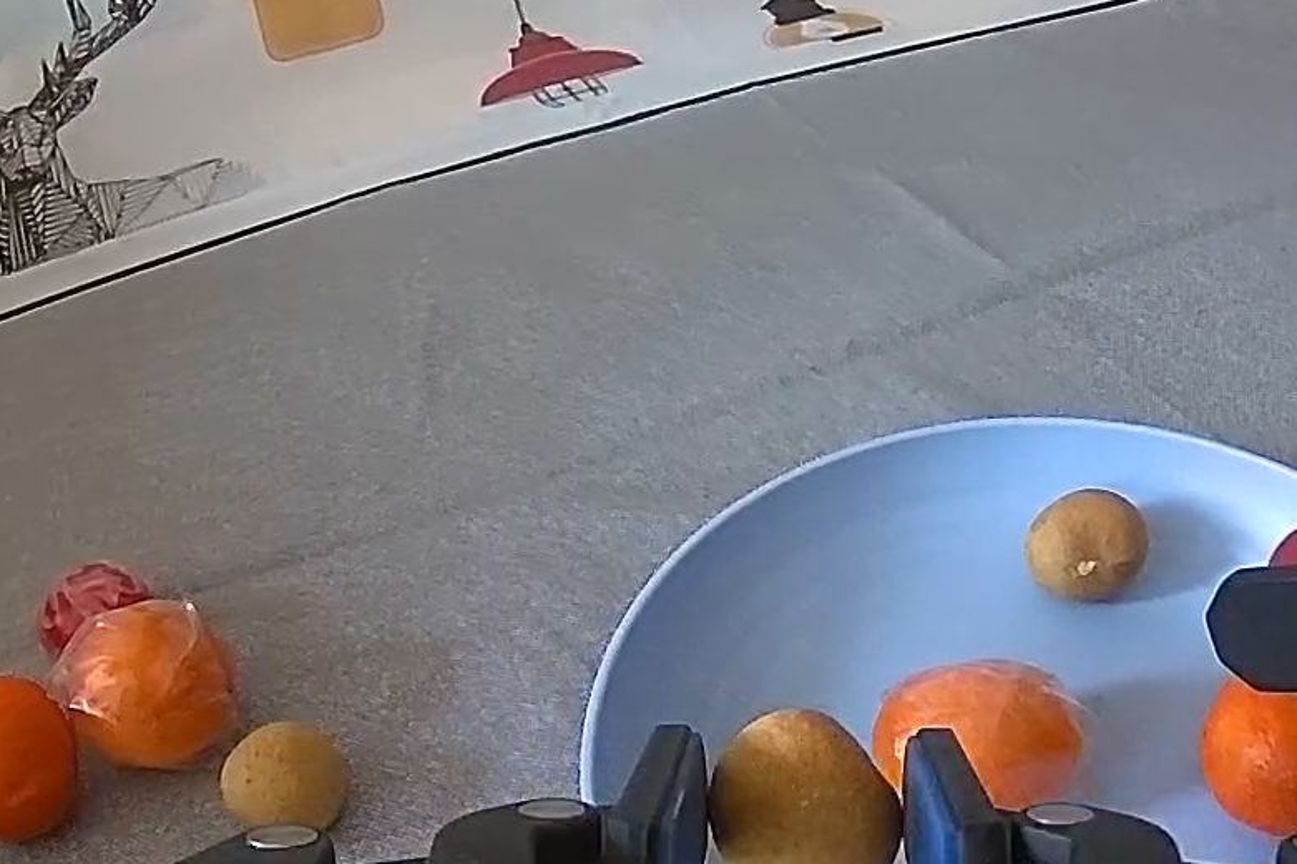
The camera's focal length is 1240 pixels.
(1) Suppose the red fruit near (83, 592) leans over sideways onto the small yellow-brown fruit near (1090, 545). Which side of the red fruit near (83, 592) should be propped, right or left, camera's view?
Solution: right
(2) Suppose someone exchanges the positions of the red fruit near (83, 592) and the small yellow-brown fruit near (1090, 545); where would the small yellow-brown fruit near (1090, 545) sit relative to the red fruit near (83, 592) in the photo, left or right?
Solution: left
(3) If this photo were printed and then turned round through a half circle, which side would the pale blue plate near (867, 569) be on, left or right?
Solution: left
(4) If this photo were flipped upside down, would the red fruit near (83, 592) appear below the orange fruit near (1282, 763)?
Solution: yes
